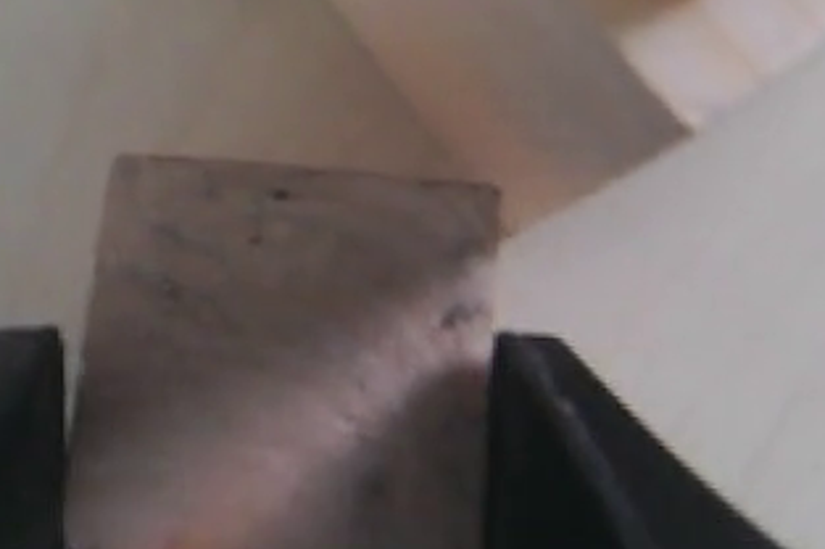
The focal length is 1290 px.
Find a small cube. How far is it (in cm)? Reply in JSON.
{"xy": [283, 405], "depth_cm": 12.2}
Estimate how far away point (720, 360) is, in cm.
16.1
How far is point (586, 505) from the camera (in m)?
0.09
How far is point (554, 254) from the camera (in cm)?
16.4
